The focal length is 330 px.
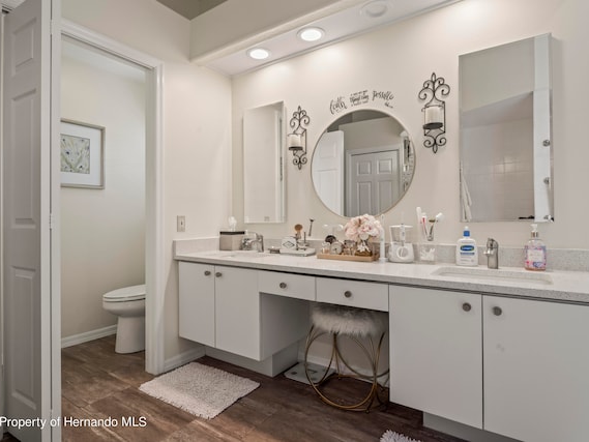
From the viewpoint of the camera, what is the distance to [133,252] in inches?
136

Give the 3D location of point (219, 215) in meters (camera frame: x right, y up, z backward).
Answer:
(-0.64, 0.04, -2.88)

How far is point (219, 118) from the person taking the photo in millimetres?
2895

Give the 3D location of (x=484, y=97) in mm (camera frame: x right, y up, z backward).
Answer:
(1072, 693, -1903)

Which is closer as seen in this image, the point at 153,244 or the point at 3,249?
the point at 3,249

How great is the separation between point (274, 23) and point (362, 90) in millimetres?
738

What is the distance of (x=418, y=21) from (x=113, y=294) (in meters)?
3.05

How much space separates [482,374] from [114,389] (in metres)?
2.14

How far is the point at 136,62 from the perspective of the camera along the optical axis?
7.58ft

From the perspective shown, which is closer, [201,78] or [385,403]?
[385,403]

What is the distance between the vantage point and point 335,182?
243 cm

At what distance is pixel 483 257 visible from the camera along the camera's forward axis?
1.88 m

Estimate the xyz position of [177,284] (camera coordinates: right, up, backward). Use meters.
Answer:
(-0.90, -0.48, -2.56)

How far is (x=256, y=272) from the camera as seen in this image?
6.85 ft

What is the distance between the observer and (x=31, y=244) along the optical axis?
1468mm

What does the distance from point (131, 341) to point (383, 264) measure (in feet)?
7.14

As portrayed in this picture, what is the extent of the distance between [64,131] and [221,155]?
4.69 ft

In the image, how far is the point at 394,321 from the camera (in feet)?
5.32

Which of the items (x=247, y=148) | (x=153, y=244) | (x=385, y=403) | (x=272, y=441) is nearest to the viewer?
(x=272, y=441)

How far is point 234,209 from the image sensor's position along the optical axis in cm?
299

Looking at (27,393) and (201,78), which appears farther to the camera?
(201,78)

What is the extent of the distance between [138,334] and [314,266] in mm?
1839

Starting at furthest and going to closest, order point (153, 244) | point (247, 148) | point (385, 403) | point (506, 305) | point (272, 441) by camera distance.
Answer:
1. point (247, 148)
2. point (153, 244)
3. point (385, 403)
4. point (272, 441)
5. point (506, 305)
